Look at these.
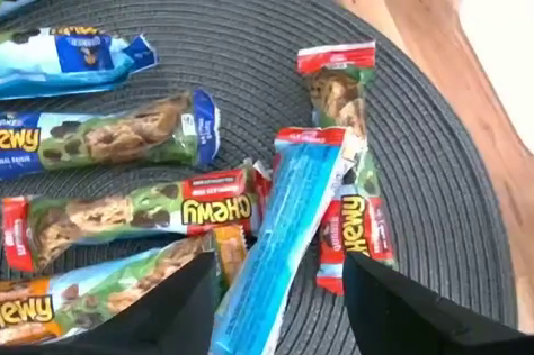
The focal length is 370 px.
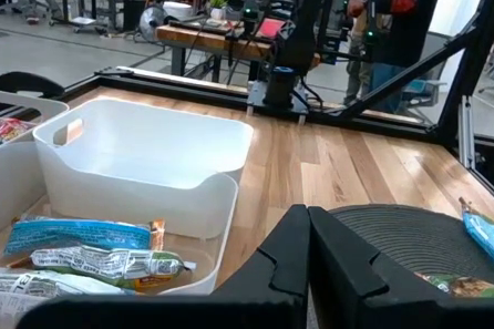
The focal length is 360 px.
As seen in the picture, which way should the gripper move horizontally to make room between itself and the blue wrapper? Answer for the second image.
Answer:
Right.
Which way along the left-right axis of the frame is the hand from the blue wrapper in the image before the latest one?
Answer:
Right.
